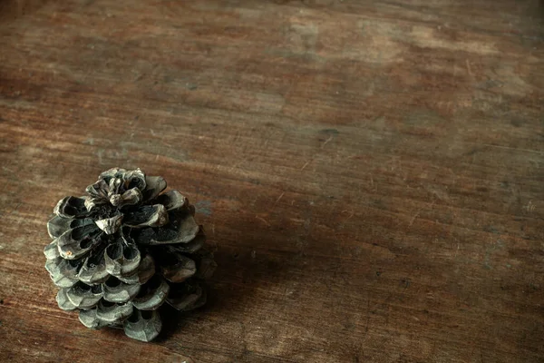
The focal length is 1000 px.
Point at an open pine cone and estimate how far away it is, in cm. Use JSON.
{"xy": [127, 253], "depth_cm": 37.4}
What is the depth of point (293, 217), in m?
0.441
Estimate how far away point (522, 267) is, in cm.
41.9
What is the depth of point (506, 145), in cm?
47.6
